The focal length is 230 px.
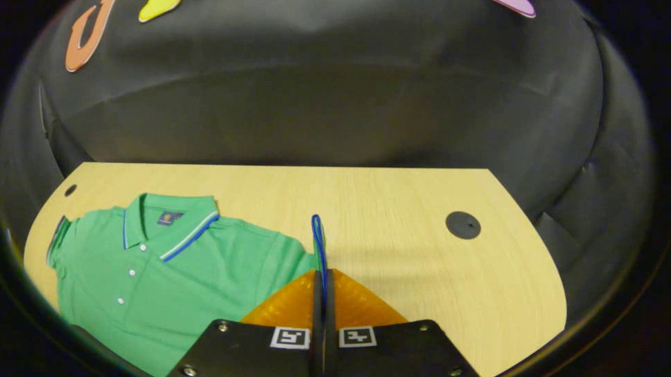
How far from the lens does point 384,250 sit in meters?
0.237

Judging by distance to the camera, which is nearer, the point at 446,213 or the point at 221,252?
the point at 221,252

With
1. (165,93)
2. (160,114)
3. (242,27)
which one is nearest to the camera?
(242,27)

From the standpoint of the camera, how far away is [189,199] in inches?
10.89

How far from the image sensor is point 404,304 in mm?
179

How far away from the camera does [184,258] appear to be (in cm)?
20.2

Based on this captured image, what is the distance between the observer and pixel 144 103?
10.53 inches

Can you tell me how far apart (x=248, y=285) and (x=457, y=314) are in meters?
0.213

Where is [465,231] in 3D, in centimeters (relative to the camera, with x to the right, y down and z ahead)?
(17.4, 6.8, 25.3)

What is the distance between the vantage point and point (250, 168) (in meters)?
0.367

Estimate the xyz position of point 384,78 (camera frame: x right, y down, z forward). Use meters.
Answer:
(0.070, -0.172, 0.265)

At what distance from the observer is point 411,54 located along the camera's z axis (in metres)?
0.234

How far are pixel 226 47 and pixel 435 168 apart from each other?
1.378 ft

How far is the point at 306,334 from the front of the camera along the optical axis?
6.6 cm

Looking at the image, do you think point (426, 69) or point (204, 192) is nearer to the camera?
point (426, 69)

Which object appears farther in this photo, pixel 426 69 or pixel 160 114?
pixel 160 114

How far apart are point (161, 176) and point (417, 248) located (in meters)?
0.457

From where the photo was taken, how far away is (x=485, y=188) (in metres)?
0.329

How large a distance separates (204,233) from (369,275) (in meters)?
0.204

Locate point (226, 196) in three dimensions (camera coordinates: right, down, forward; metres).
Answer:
(-0.163, 0.016, 0.304)

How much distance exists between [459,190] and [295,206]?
263 mm

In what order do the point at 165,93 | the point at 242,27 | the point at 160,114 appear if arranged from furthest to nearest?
the point at 160,114 → the point at 165,93 → the point at 242,27

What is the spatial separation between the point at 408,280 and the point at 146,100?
524 mm
